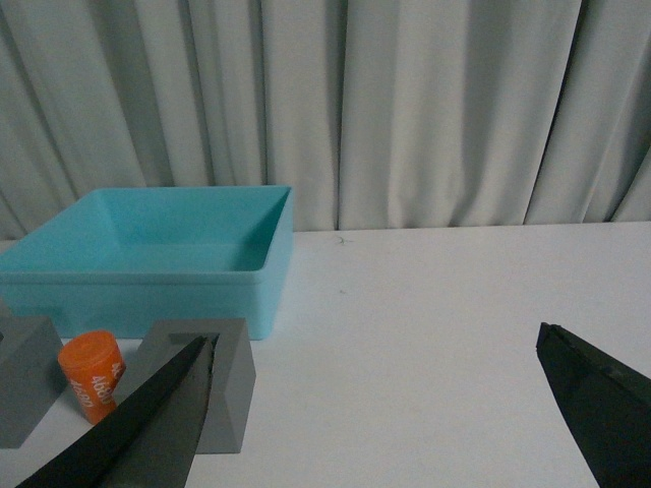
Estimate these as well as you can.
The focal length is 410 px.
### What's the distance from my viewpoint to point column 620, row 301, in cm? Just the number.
52.5

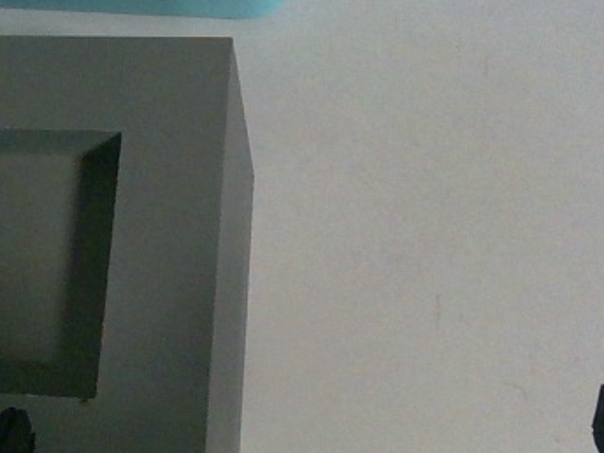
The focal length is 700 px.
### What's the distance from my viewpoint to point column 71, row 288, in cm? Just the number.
13.1

